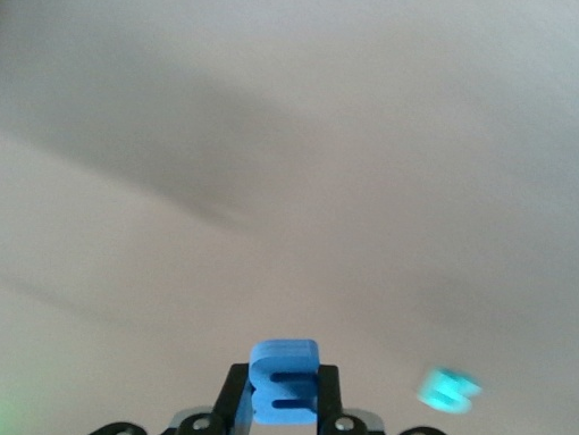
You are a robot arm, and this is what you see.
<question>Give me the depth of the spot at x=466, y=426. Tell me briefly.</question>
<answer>Estimated at 330 mm.</answer>
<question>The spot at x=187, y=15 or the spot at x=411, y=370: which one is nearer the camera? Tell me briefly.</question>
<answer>The spot at x=187, y=15, it seems.</answer>
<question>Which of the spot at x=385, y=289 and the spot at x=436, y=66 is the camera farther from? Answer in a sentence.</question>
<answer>It's the spot at x=385, y=289.</answer>
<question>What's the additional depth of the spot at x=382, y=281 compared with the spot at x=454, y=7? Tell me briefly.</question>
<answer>78 mm more distance.</answer>
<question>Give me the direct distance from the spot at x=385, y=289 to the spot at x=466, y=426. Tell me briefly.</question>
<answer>~150 mm</answer>
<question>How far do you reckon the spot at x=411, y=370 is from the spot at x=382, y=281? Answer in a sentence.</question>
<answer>That's roughly 84 mm.</answer>
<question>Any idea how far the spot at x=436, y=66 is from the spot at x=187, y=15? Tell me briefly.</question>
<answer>Looks like 122 mm.</answer>
